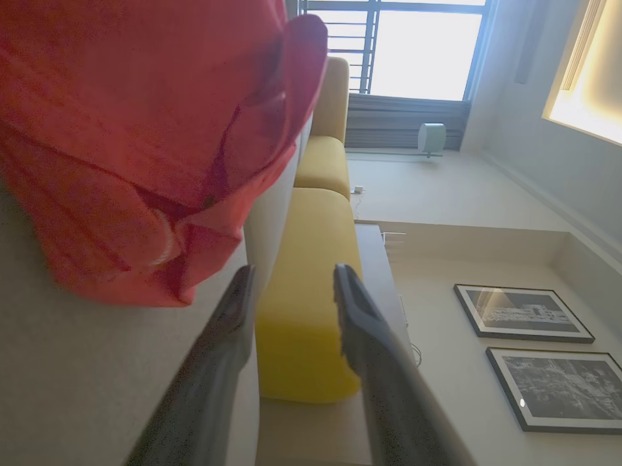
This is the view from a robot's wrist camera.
Between the point at 253,246 and the point at 507,111, which is nearer the lens? Format: JSON
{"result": "point at 253,246"}
Between the point at 84,402 and the point at 480,82, which is nearer the lens? Format: JSON
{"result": "point at 84,402"}
Out of the point at 266,95 and the point at 270,367, which one is the farther away? Format: JSON
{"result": "point at 270,367"}
distance camera the point at 504,291
Measure in centimetres. A rough figure will do. Format: JSON
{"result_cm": 198}
